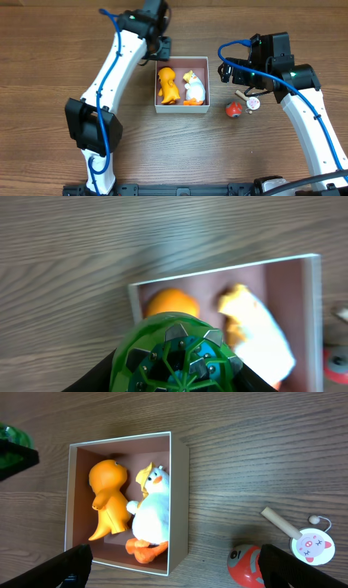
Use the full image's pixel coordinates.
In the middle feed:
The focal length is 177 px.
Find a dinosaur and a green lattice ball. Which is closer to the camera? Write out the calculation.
Dinosaur: at (171, 302), depth ~ 20.5 cm
Green lattice ball: at (174, 354), depth ~ 6.7 cm
Depths: 6.7 < 20.5
Closer to the camera: green lattice ball
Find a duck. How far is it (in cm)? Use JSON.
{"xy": [255, 331], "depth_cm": 22.1}
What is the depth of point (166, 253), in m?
0.252
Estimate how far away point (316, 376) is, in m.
0.206
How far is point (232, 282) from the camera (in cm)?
26.7
